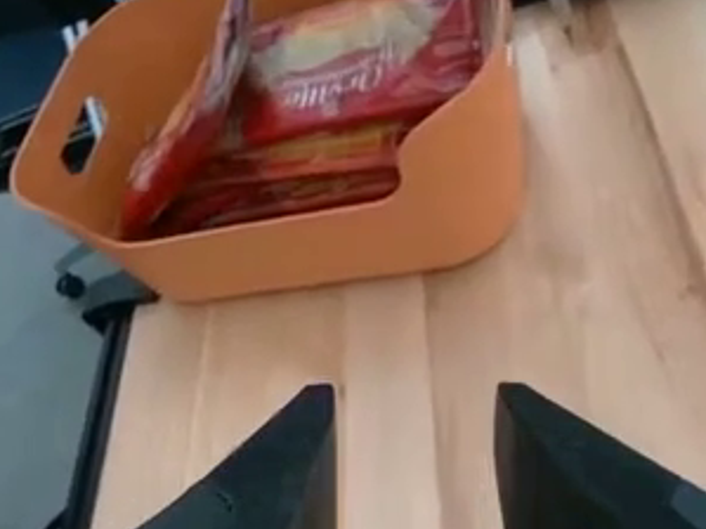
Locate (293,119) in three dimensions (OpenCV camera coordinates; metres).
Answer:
(-0.030, -0.073, 0.388)

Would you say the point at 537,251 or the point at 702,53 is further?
the point at 702,53

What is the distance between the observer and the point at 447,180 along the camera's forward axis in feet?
1.152

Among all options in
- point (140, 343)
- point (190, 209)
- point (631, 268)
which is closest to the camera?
point (631, 268)

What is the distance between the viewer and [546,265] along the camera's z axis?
398 mm

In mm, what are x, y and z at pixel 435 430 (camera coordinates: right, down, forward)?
(40, 80, 365)

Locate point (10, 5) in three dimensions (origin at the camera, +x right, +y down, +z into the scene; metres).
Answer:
(-0.631, -0.477, 1.406)

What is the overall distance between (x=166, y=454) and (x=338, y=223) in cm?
16.4

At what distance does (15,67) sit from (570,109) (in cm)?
125.4

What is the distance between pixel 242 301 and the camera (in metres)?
0.468

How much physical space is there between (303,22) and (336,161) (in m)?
0.106

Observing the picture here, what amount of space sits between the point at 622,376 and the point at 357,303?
15.0 centimetres

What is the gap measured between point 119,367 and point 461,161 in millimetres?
261

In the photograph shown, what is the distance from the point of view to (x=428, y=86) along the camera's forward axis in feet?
1.195

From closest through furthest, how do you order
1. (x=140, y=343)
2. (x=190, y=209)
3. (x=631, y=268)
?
(x=631, y=268) < (x=190, y=209) < (x=140, y=343)

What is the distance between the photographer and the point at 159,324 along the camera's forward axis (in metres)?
0.487

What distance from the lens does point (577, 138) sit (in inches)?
17.44

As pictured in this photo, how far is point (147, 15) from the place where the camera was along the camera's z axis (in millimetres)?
506

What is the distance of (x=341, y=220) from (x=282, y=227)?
0.106ft

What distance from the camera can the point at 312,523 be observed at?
0.257ft

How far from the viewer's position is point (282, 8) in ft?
1.582

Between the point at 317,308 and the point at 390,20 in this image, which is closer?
the point at 390,20

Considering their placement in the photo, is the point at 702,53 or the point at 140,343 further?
the point at 140,343
